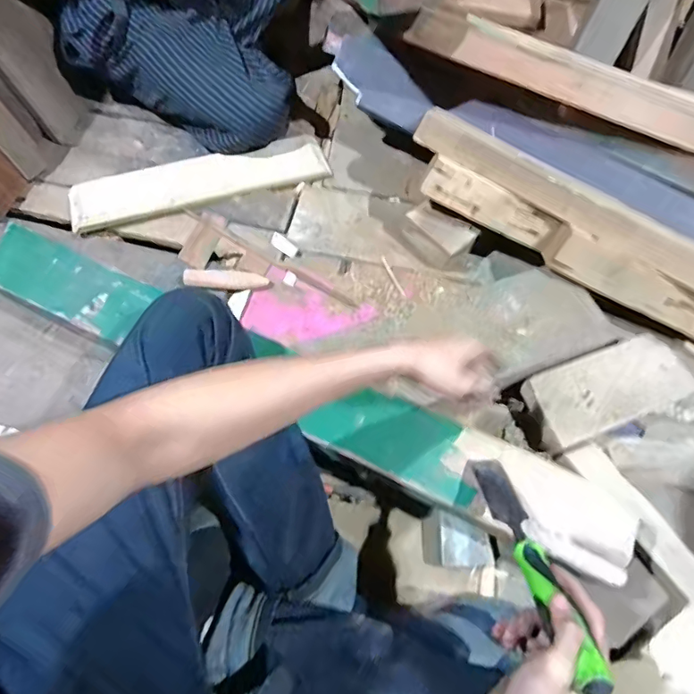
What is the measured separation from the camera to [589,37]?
1.027 m

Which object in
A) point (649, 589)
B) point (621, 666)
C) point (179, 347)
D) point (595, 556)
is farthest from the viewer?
point (649, 589)

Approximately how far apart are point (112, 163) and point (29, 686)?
0.893 meters

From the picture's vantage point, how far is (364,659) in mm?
548

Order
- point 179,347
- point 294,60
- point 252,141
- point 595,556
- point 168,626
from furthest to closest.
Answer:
point 294,60 → point 252,141 → point 595,556 → point 179,347 → point 168,626

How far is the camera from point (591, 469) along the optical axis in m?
0.806

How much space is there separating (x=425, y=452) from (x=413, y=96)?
2.174 ft

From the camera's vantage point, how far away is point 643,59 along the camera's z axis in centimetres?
110.7

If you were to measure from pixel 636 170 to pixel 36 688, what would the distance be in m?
1.052

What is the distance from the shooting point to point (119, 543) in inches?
19.04

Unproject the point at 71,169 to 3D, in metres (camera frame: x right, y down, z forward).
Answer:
(-0.567, -0.367, 0.969)

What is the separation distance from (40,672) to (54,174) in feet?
2.919

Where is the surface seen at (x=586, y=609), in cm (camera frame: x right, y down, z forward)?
(20.3, 22.1, 48.7)

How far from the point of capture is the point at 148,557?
49.4 cm

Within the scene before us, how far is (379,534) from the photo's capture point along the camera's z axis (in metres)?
0.739

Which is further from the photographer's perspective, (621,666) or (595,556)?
(621,666)

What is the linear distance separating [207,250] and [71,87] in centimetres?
51.6

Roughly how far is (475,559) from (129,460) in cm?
54.7

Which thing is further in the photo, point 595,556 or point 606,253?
point 606,253

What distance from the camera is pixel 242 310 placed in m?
0.877

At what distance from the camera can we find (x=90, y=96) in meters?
1.031

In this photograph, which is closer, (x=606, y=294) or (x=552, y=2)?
(x=606, y=294)

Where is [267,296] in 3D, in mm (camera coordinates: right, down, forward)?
(-146, -96, 904)
